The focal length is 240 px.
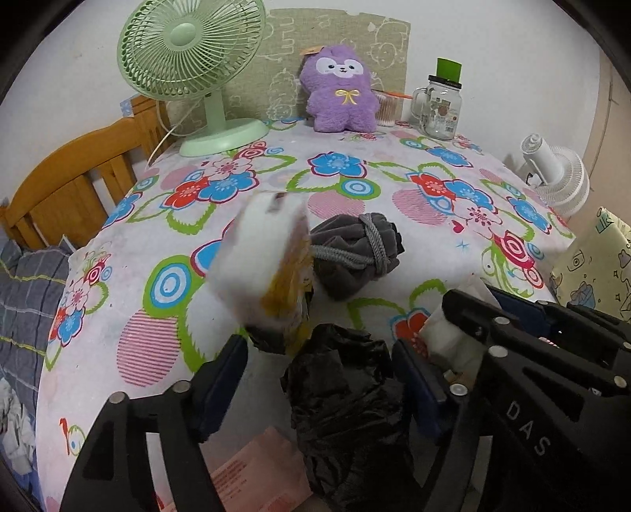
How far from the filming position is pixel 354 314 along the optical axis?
0.479 feet

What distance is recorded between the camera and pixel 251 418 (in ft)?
0.35

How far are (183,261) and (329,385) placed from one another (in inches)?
6.04

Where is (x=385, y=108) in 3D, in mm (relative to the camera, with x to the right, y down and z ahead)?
(140, -348, 405)

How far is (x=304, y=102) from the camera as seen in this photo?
44.2 centimetres

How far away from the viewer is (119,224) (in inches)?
8.56

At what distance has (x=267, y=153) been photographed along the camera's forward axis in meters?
0.32

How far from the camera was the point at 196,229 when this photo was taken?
0.20 metres

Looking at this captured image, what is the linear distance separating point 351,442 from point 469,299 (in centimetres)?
8.5

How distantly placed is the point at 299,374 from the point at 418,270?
0.12 m

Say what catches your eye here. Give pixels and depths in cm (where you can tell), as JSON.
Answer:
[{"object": "pink packet", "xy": [256, 469], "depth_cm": 8.3}, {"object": "printed board", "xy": [276, 59]}, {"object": "wooden bedhead", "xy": [71, 185]}, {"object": "glass jar", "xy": [440, 106]}, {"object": "blurred white pack", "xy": [264, 268], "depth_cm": 7.2}, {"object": "crumpled black bag", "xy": [343, 398], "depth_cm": 8.5}]

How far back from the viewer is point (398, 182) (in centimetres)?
25.6

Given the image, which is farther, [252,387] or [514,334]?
[252,387]

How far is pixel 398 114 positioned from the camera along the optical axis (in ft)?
1.56

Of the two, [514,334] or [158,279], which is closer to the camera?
[514,334]

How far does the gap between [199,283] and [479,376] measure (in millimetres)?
173

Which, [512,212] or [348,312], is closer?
[348,312]

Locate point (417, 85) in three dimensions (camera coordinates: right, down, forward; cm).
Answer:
(24.4, -46.5, 42.1)
